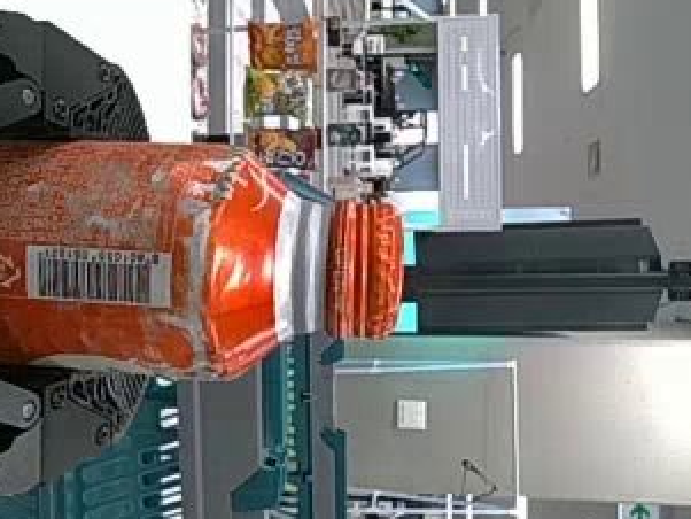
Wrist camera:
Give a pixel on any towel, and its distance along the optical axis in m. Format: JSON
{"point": null, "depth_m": null}
Point to any basket. Format: JSON
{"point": [221, 451]}
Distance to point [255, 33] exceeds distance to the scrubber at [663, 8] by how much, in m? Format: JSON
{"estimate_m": null}
